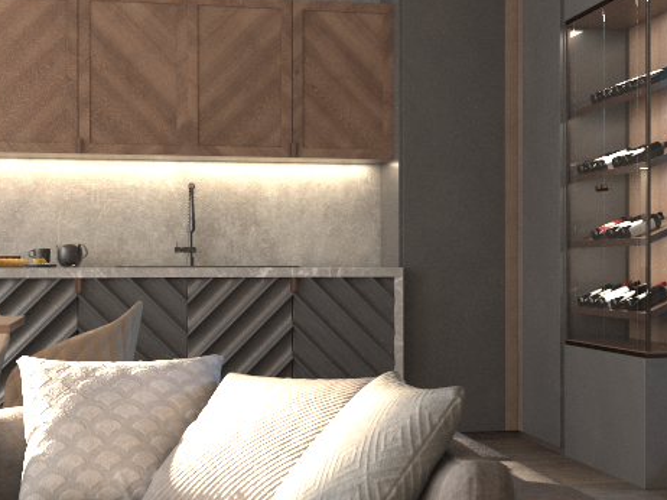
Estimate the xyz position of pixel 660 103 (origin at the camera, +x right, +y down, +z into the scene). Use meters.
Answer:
(1.41, -0.63, 5.41)

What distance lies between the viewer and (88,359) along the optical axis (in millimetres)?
4491

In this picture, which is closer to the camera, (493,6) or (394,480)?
(394,480)

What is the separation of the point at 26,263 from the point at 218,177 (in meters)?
1.17

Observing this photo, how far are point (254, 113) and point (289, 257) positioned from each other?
89 cm

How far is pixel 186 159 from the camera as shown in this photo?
7179mm

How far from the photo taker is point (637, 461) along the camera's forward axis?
5.46m

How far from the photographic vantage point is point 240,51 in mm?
6978

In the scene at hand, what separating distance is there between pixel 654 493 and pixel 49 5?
3959 mm

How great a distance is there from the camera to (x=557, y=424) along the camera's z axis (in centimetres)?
641

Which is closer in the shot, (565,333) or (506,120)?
(565,333)

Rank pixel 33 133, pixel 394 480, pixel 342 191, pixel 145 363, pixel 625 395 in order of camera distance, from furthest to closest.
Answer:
pixel 342 191
pixel 33 133
pixel 625 395
pixel 145 363
pixel 394 480

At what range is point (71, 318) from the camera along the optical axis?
21.7 feet

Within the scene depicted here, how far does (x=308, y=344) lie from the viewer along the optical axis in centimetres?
679

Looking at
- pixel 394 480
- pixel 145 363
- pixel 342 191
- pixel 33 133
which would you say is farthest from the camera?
pixel 342 191

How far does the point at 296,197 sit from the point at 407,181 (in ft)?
2.44

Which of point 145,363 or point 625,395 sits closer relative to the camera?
point 145,363

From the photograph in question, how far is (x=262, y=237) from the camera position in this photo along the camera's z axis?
7.33 meters

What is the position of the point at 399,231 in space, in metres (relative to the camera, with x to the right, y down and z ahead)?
(0.36, -0.10, 6.97)

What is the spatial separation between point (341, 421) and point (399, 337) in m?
4.72

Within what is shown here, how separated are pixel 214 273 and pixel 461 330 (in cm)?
139

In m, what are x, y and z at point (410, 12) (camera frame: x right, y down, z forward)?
(0.42, -1.30, 6.97)

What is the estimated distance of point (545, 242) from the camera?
6.61m
